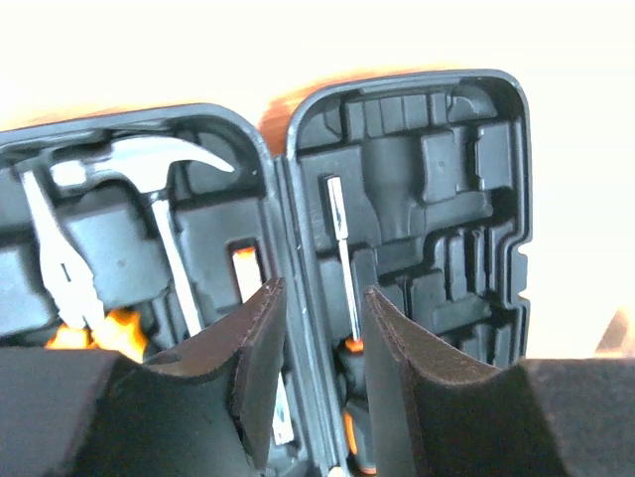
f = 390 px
(1) A stop to keep the pliers located at column 61, row 268 from being dragged toward the gripper should go on which side of the pliers located at column 61, row 268, right or left, in the camera's view?
Solution: Right
(2) Taking rightward in the camera view as positive, is the sideways position of the hammer located at column 149, row 164 minus that of the gripper negative or positive?
Solution: Negative
